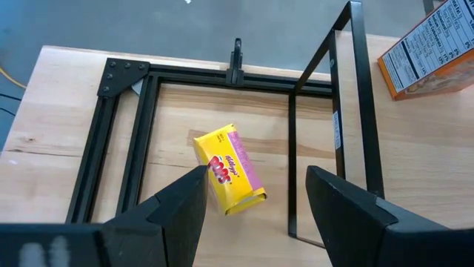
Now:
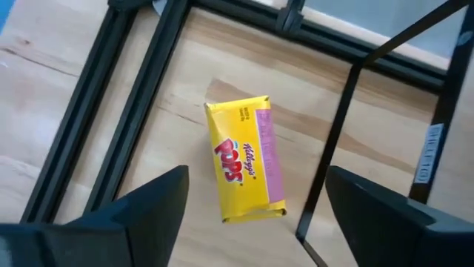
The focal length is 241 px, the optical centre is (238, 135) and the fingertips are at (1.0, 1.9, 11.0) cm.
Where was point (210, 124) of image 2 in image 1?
[199, 151]
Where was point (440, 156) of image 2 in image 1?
[342, 129]
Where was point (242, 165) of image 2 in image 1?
[228, 170]
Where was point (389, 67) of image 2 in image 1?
[313, 90]
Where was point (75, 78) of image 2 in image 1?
[78, 158]
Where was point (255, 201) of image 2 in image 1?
[243, 192]
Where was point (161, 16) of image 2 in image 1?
[140, 94]
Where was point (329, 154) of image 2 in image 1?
[293, 163]
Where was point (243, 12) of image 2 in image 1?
[200, 78]
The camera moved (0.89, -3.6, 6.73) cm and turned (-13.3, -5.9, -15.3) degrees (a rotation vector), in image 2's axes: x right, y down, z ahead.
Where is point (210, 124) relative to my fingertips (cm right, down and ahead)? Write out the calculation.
Same point in image 1: (199, 151)
Lens distortion: small
With the camera's turn undone = (199, 151) rotated by (13.3, 5.9, 15.3) degrees = (228, 88)
Shift in y = 88 − 124 = -36 px
Pixels from centre = 88 − 135 = -47 px
Depth = (focal length × move down − pixels from centre × move ahead) / shift = (241 × (-3.6) − (-47) × 6.73) / (-36) = (-867.6 − (-316.31)) / (-36) = -551.29 / (-36) = 15.3 cm
Right of the camera = (x − centre x) × depth / focal length = (210 − 238) × 15.3 / 241 = -1.8 cm
Down from the camera = (y − centre y) × depth / focal length = (124 − 135) × 15.3 / 241 = -0.7 cm
Offset = (right, down, depth) − fingertips = (-1.8, -0.7, 15.3) − (1.0, 1.9, 11.0) = (-2.8, -2.6, 4.3) cm
Would the fingertips close on that exact spot? no
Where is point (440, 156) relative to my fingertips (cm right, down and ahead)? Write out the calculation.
Same point in image 1: (342, 129)
Lens distortion: small
With the camera's turn undone = (342, 129) rotated by (13.3, 5.9, 15.3) degrees = (381, 104)
Shift in x = 381 − 440 = -59 px
Pixels from centre = 381 − 238 = 143 px
Depth = (focal length × move right − pixels from centre × move ahead) / shift = (241 × 0.89 − 143 × 6.73) / (-59) = (214.49 − 962.39) / (-59) = -747.9 / (-59) = 12.7 cm
Right of the camera ≈ 10.8 cm
Down from the camera ≈ 1.1 cm
Offset = (right, down, depth) − fingertips = (10.8, 1.1, 12.7) − (1.0, 1.9, 11.0) = (9.8, -0.8, 1.7) cm
Would the fingertips close on that exact spot? no
